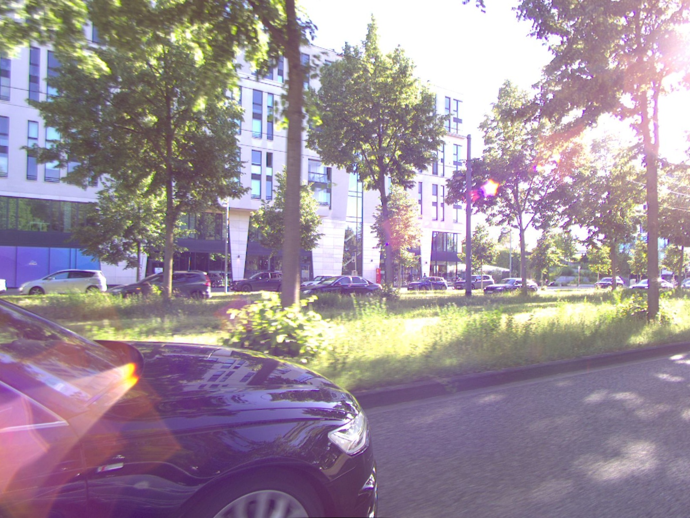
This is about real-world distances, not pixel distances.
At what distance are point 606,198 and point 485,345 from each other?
94.4ft

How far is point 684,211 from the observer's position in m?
35.9

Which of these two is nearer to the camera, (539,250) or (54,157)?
(54,157)

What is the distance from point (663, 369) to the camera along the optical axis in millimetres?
6488

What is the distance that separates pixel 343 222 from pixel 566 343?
137ft

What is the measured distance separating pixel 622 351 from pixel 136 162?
577 inches

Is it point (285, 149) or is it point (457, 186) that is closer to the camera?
point (285, 149)

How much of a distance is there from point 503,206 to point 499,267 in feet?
130

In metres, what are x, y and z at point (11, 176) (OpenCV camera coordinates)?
(-25.79, -6.10, 32.78)

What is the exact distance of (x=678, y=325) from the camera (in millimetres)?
9342

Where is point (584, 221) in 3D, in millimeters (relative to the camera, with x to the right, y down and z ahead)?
(18563, -2831, 33044)

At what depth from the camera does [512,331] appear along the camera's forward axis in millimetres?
7312

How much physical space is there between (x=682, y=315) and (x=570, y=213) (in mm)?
19955

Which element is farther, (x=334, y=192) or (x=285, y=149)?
(x=334, y=192)

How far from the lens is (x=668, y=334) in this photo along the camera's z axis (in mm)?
8680

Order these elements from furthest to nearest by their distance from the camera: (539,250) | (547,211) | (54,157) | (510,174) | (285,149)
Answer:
1. (539,250)
2. (547,211)
3. (510,174)
4. (54,157)
5. (285,149)

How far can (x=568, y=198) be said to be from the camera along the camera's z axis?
1004 inches

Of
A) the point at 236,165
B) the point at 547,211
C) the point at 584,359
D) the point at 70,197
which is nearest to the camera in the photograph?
the point at 584,359

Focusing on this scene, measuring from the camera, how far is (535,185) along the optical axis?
25.7 m

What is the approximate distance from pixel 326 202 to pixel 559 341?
38647 millimetres

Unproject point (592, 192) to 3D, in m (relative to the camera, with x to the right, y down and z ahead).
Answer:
(16.95, -4.39, 29.15)

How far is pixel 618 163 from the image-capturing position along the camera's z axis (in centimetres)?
1200

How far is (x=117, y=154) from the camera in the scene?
14.7 metres
